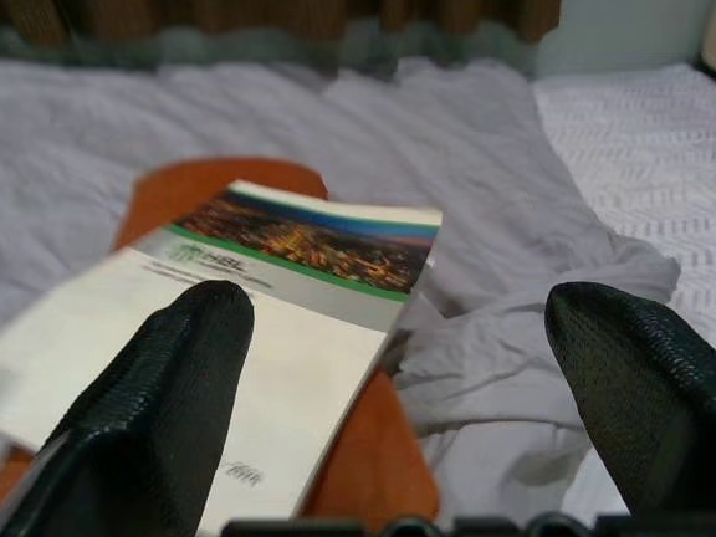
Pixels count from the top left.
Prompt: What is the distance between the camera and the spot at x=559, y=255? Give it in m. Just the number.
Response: 0.309

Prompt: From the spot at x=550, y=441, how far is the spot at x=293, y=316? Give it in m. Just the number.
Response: 0.107

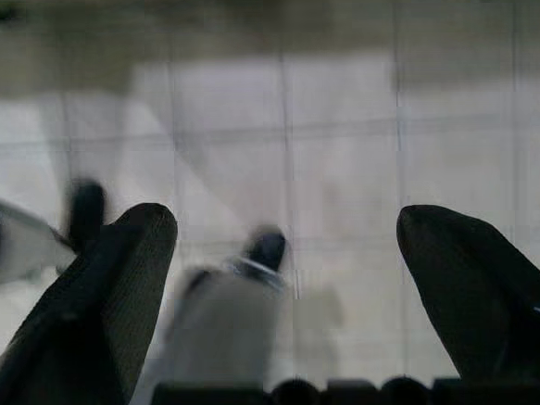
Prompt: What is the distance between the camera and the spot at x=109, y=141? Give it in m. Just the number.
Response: 0.637

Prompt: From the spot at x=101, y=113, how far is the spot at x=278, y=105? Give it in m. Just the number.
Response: 0.304

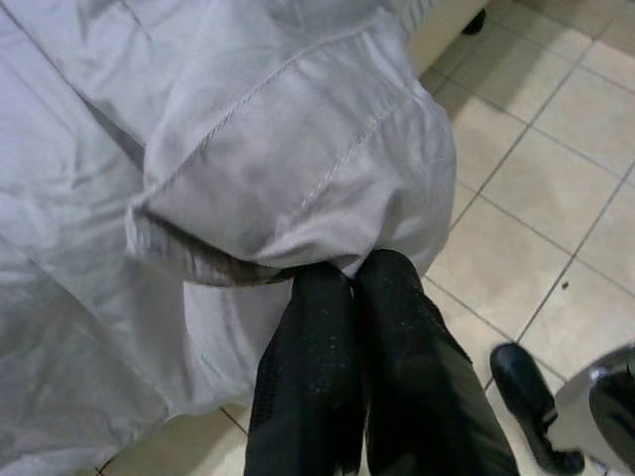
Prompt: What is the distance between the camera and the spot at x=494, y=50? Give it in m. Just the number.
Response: 0.904

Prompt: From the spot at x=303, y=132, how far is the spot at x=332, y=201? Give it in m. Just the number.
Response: 0.016

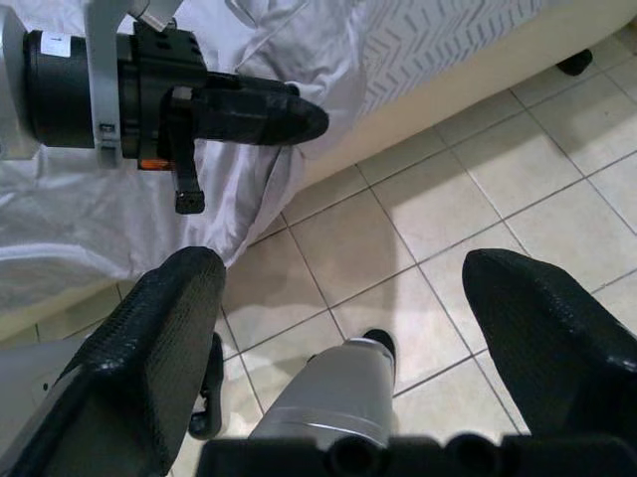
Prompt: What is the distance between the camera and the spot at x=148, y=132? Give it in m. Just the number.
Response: 0.200

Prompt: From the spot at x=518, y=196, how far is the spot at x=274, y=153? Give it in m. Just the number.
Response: 0.563

